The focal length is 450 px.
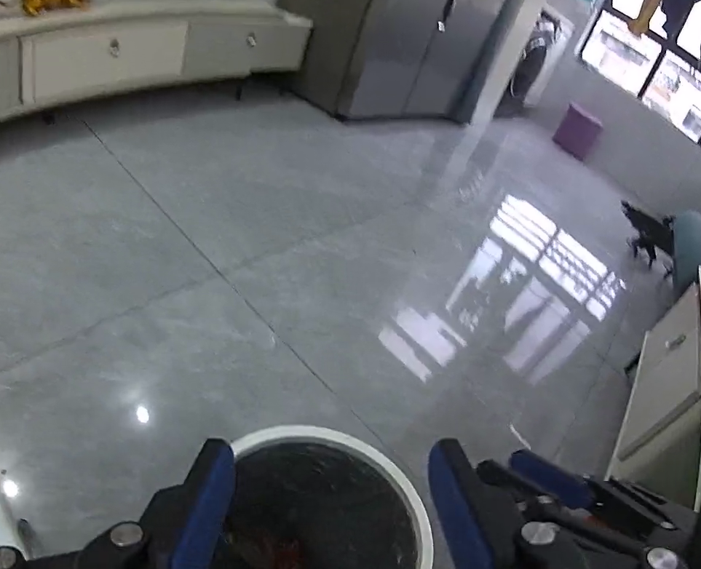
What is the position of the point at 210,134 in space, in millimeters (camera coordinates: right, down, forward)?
(-472, -523, 1428)

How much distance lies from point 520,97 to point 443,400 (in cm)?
290.2

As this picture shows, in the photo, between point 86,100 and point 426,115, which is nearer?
point 86,100

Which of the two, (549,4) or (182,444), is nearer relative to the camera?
(182,444)

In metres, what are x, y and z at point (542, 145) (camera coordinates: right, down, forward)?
(1.346, -0.997, 2.839)

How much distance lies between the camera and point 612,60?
2.860 metres

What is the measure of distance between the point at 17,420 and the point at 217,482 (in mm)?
716

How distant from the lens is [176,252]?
0.965 meters

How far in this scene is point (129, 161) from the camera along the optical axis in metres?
1.182

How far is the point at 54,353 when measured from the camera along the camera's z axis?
678 millimetres

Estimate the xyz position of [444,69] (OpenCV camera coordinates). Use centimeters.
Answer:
(47.4, -108.8, 203.2)

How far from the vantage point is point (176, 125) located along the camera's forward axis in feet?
4.665

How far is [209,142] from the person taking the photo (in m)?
1.387

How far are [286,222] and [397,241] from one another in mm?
319

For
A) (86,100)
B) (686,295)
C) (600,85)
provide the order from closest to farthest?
1. (686,295)
2. (86,100)
3. (600,85)

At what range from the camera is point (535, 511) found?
0.179m

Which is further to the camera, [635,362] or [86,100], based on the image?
[86,100]

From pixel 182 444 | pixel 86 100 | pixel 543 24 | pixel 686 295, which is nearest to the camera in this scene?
pixel 182 444

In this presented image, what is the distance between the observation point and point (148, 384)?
0.703 metres

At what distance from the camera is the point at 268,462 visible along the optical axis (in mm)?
456

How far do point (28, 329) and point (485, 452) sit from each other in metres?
0.937

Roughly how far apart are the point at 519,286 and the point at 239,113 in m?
1.202

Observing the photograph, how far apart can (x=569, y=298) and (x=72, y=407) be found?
4.722 ft
